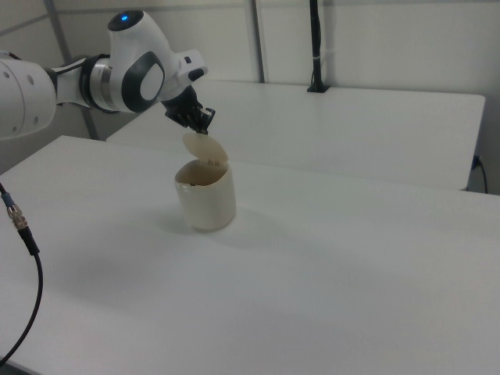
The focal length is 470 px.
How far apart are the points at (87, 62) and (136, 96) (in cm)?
13.0
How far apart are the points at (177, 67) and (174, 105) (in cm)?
8.8
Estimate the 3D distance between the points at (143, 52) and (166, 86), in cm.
10.0
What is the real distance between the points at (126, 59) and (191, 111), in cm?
23.5
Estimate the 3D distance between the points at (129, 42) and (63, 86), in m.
0.141
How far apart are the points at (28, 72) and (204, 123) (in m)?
0.465
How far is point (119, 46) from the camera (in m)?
0.845
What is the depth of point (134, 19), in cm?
85.0
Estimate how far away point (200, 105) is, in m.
1.046
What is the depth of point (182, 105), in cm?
100.8
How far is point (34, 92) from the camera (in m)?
0.654
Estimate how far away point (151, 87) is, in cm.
86.9
